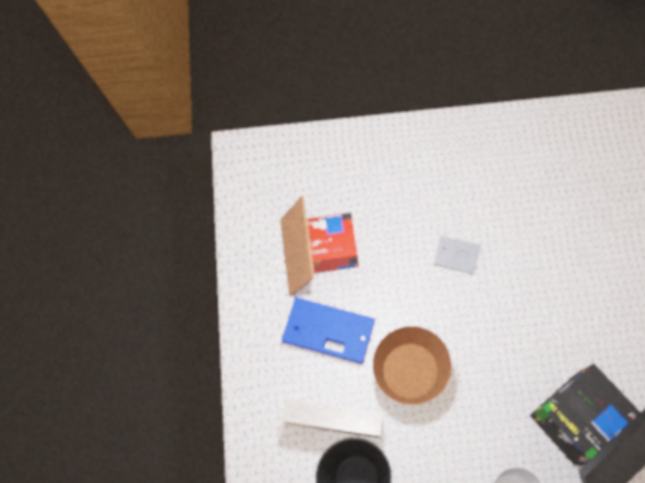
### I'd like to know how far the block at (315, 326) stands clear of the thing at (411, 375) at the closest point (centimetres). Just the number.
2.3

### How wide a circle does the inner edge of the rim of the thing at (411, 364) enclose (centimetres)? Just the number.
10.8

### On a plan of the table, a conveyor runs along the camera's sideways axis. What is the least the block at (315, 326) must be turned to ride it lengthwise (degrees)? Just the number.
17

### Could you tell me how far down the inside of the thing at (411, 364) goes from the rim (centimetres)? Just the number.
5.7

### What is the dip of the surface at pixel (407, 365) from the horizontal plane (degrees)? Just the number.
0

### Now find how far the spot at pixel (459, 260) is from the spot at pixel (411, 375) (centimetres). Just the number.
19.1

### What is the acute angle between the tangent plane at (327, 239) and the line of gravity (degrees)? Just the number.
90

